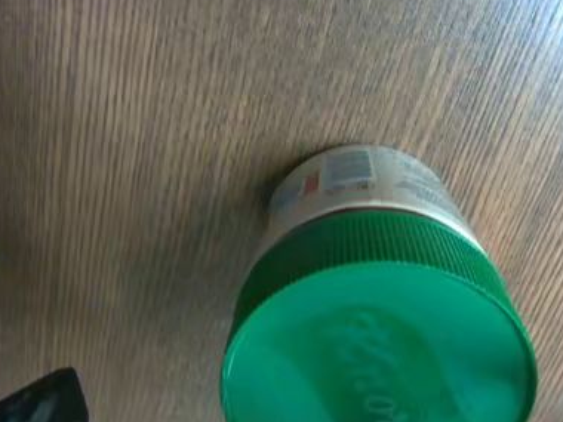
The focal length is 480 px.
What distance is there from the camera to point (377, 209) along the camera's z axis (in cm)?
10.4

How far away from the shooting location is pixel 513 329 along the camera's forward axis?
8.8 cm

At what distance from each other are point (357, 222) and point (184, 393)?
14.6cm

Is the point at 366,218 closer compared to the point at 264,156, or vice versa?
the point at 366,218

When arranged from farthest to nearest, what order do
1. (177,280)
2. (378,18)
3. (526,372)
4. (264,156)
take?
1. (177,280)
2. (264,156)
3. (378,18)
4. (526,372)

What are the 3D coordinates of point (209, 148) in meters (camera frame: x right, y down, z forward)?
(-0.024, -0.021, 0.168)

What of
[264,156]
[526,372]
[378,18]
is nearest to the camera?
[526,372]

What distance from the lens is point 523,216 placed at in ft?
0.54

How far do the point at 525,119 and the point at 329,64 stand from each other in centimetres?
6.7

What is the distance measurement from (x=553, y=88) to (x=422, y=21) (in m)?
0.05

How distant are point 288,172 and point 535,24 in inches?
3.63

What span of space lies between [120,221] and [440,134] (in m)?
0.12

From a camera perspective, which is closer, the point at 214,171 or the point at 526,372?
the point at 526,372

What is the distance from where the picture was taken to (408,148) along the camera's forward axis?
160 mm

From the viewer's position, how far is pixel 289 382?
0.320 ft

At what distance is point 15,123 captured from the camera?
172mm

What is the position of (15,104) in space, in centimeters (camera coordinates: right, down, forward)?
(-8.6, -3.5, 16.9)

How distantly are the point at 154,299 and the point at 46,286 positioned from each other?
0.136 feet

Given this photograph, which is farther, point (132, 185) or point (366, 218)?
point (132, 185)

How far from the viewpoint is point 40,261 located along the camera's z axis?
0.19 meters

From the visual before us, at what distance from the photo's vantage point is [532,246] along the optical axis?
169 mm

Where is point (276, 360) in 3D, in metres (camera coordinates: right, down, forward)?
(-0.001, 0.030, 0.096)

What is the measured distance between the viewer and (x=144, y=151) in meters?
0.17
